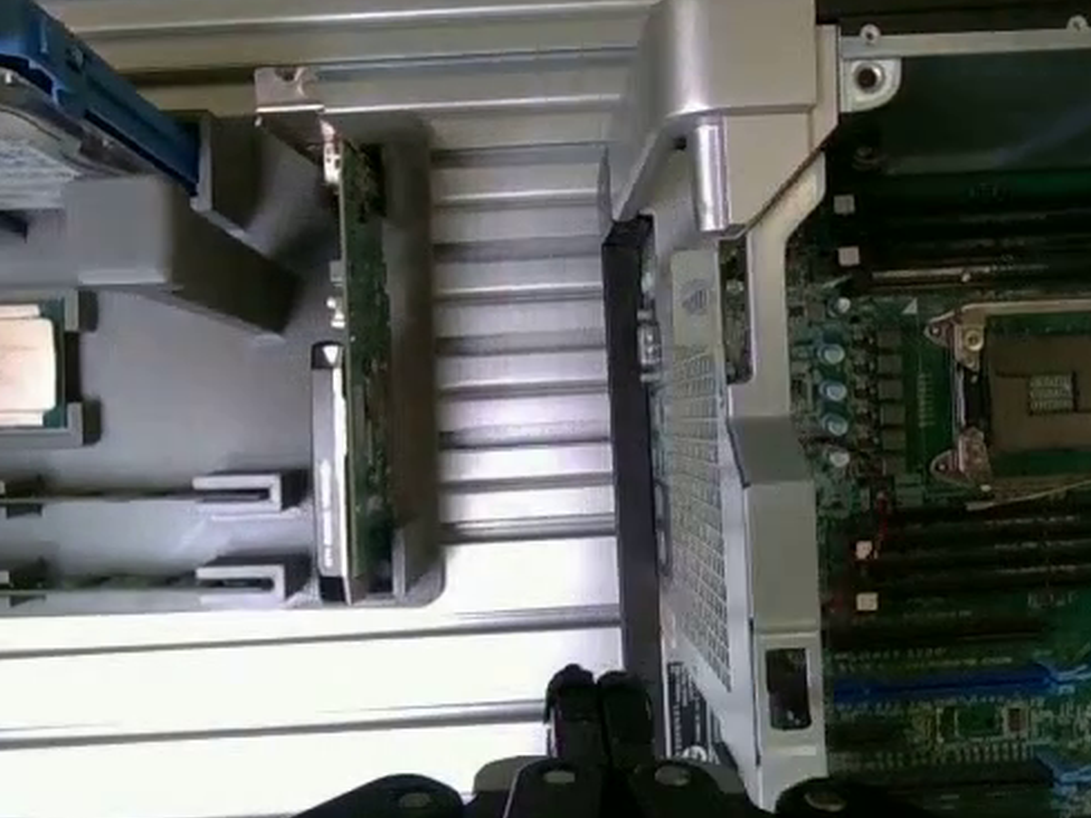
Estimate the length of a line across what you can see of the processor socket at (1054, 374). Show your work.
Actual size ~ 7.2 cm
Endpoints: (1050, 300), (1060, 474)
Apparent size = sqrt((1060 - 1050)**2 + (474 - 300)**2) = 174 px
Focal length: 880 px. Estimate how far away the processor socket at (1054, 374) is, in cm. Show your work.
Distance = focal length * actual size / apparent size = 880 * 7.2 / 174 = 36.4 cm
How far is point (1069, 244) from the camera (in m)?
0.357
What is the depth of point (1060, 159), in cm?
35.0
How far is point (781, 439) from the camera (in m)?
0.219
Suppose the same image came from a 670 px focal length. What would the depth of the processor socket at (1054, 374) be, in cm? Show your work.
Distance = focal length * actual size / apparent size = 670 * 7.2 / 174 = 27.7 cm
